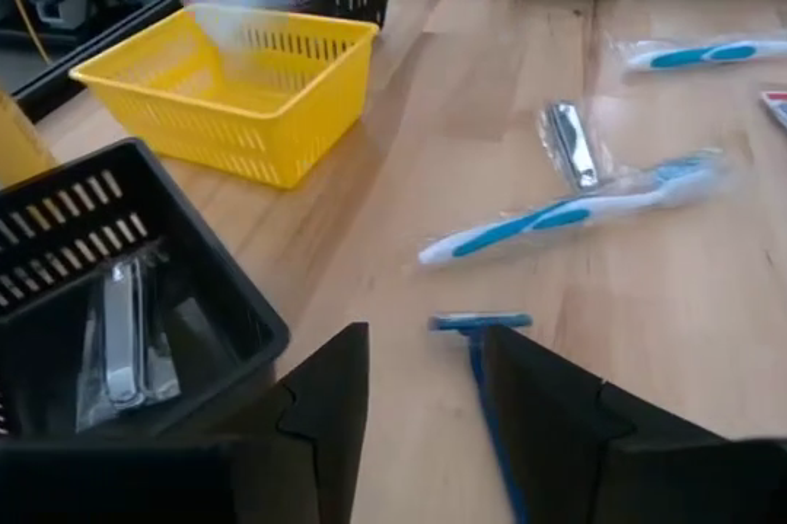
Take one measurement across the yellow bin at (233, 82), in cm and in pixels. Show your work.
Physical span ≈ 17.2 cm
Edges: (72, 72), (362, 110)
Apparent span = √((362 - 72)² + (110 - 72)²) = 292 px
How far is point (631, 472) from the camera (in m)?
0.052
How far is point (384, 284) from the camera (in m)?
0.222
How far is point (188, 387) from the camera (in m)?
0.191
